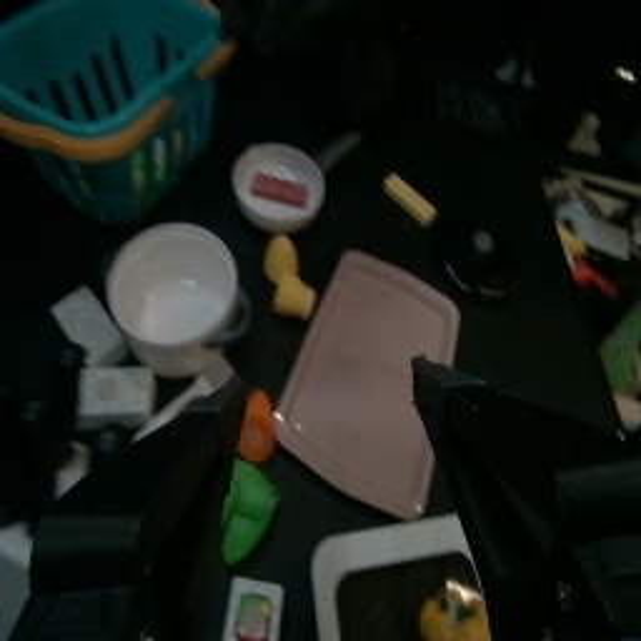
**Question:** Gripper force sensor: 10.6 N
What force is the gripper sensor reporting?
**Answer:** 10.6 N

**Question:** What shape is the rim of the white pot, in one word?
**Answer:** Round

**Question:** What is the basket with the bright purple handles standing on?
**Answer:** The handles are orange, not purple; it's on a black surface.

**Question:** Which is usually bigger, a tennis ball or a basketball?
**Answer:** A basketball is bigger than a tennis ball.

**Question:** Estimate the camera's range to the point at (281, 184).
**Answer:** I'd estimate 0.500 metres.

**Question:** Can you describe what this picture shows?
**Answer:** A dim view past a dark gripper of toy kitchen items, including pots, a board, pretend food and a basket, on a black surface.

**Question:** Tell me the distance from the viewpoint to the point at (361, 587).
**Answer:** That's 0.283 metres.

